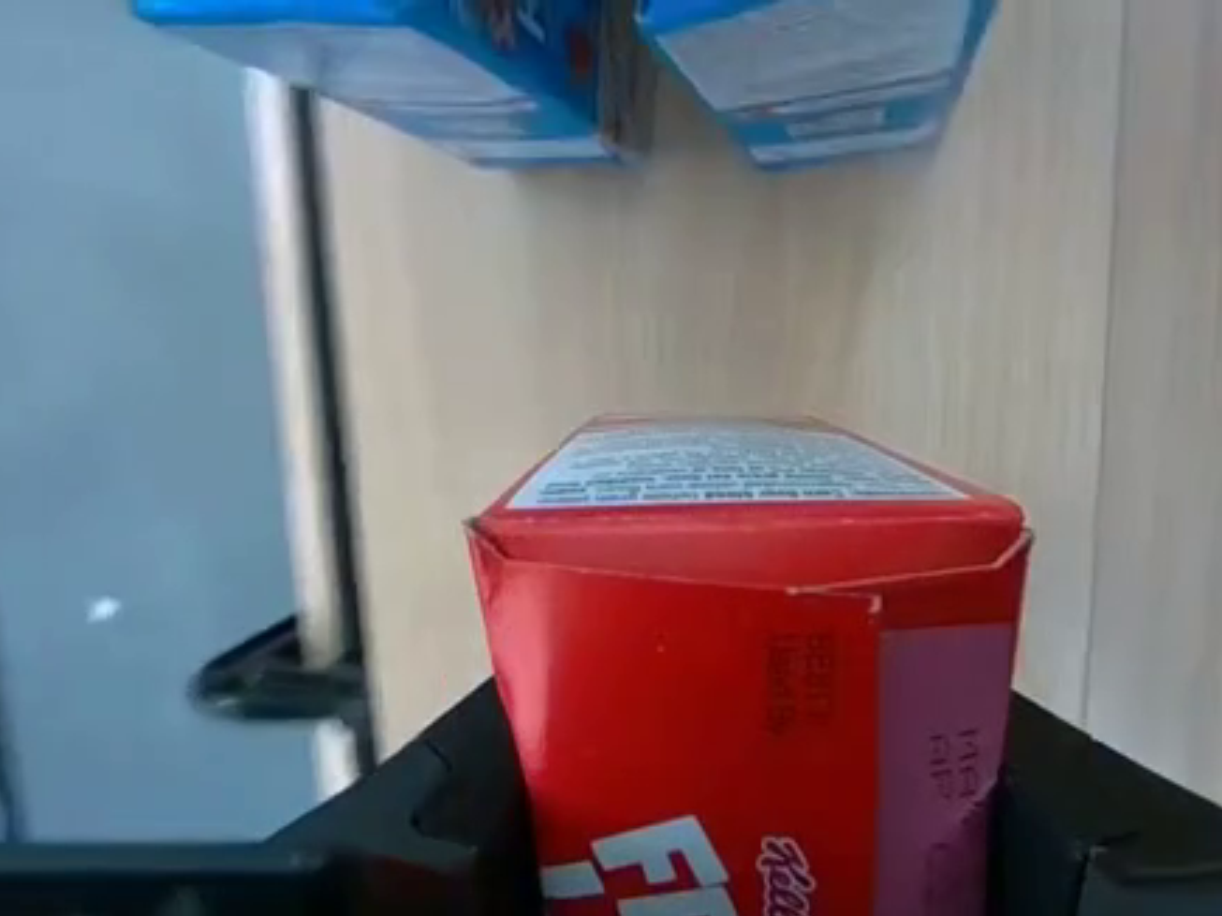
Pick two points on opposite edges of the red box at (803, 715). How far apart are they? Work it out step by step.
Actual size ~ 3.6 cm
Endpoints: (509, 715), (1004, 715)
Apparent size = 1004 - 509 = 495 px
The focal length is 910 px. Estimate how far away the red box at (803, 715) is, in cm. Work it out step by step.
Depth = focal length * actual size / apparent size = 910 * 3.6 / 495 = 6.6 cm
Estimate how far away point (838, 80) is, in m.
0.142
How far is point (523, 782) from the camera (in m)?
0.068
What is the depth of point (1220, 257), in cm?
23.4
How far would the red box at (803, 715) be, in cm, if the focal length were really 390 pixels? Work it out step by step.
Depth = focal length * actual size / apparent size = 390 * 3.6 / 495 = 2.8 cm
